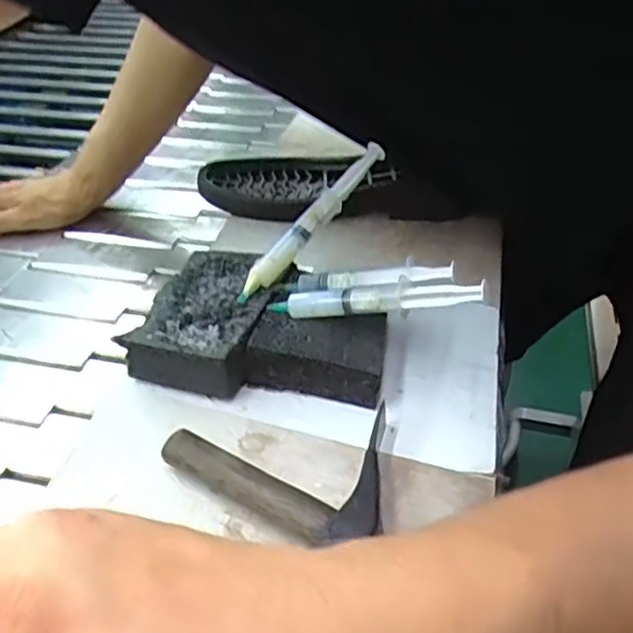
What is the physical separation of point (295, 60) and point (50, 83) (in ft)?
2.734

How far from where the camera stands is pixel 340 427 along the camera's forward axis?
1.418 ft

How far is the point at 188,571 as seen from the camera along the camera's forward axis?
154 millimetres

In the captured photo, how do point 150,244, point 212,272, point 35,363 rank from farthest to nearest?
1. point 150,244
2. point 35,363
3. point 212,272

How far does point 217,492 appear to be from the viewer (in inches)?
15.17

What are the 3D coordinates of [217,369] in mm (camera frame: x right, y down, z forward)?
(-63, 33, 437)

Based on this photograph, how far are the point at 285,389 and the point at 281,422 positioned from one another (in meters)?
0.026

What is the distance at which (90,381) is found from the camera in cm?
54.2

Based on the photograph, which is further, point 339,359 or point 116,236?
point 116,236

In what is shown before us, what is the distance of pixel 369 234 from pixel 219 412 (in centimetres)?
25.2

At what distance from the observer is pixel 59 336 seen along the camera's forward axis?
1.956ft

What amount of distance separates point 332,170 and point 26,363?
336 mm

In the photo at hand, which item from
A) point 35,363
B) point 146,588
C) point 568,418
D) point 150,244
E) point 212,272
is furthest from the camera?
point 568,418

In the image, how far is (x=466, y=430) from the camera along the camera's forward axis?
43.2 centimetres

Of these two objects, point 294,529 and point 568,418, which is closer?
point 294,529

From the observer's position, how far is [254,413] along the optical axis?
0.438 meters

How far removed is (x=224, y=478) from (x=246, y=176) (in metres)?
0.392

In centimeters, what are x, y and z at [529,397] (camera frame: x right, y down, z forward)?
(43.8, 16.7, 143.0)

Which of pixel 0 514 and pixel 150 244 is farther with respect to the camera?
pixel 150 244

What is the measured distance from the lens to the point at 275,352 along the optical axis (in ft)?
1.443

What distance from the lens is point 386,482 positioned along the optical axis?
1.302 feet

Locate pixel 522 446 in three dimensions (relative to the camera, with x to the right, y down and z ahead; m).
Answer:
(0.384, 0.242, 1.295)

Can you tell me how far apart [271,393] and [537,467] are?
3.158 feet
